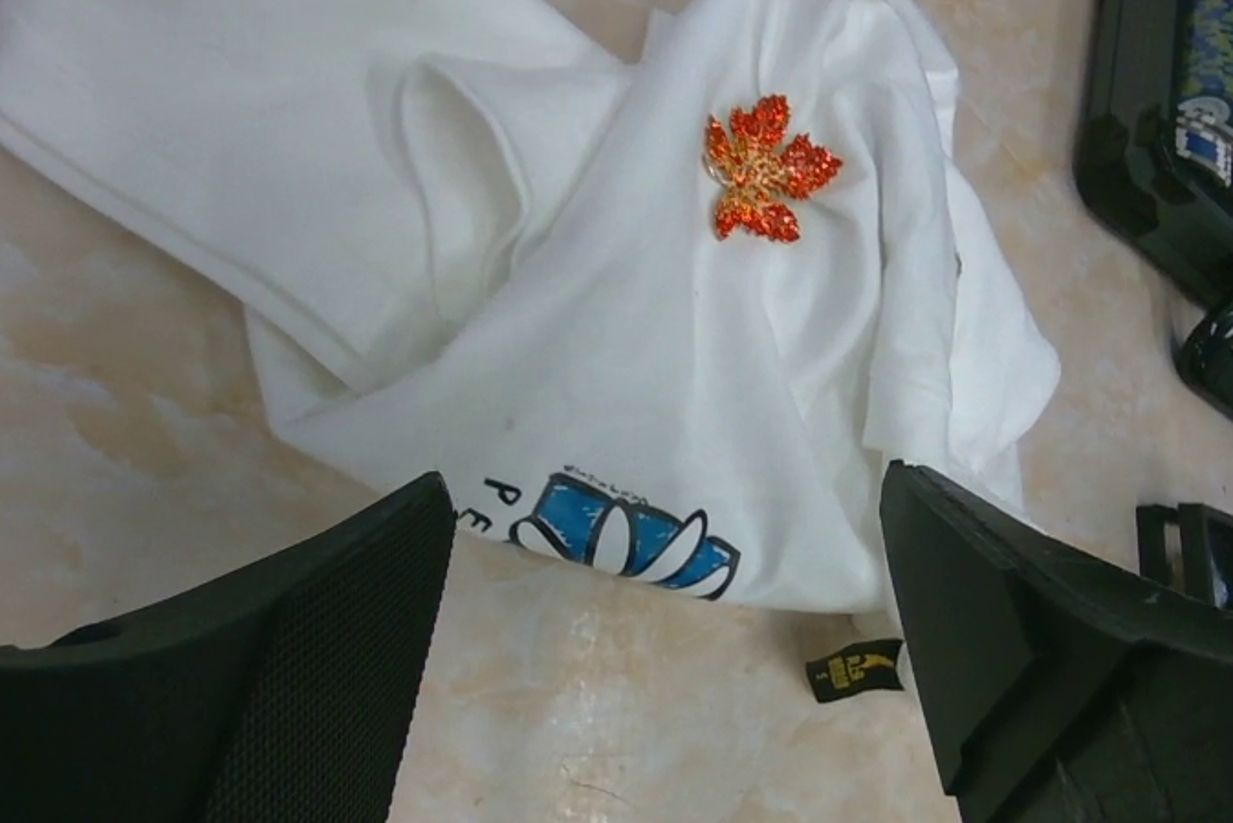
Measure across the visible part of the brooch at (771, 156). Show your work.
Physical size ≈ 4.5 cm
Opposite edges: (762, 99), (786, 242)
Apparent size = √((786 − 762)² + (242 − 99)²) = 145 px
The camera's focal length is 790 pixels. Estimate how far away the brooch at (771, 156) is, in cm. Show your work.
Distance from the camera = focal length × physical size / apparent size = 790 × 4.5 / 145 = 24.5 cm
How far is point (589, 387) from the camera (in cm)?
21.4
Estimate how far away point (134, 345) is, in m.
0.201
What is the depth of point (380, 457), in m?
0.193
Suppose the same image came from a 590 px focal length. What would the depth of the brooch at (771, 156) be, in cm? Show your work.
Distance from the camera = focal length × physical size / apparent size = 590 × 4.5 / 145 = 18.3 cm
